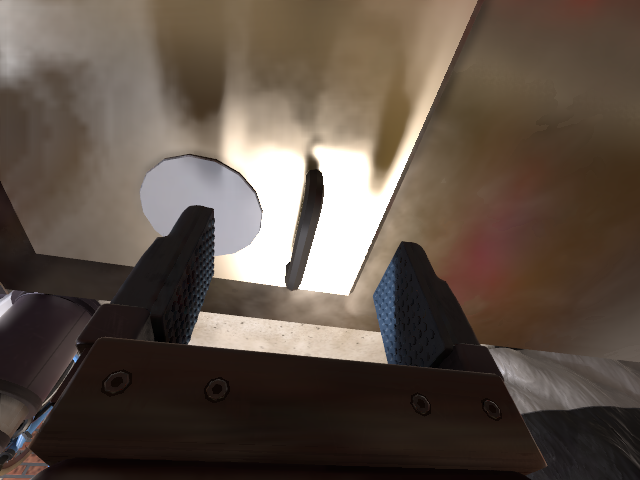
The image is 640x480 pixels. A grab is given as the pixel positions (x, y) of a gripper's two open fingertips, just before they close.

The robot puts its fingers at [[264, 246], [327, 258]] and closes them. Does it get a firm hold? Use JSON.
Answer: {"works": true}

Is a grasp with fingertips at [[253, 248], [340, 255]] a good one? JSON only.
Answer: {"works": true}

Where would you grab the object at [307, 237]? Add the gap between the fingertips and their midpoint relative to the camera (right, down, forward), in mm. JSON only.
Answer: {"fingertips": [[275, 224], [328, 233]], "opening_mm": 33, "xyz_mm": [-11, -6, 175]}

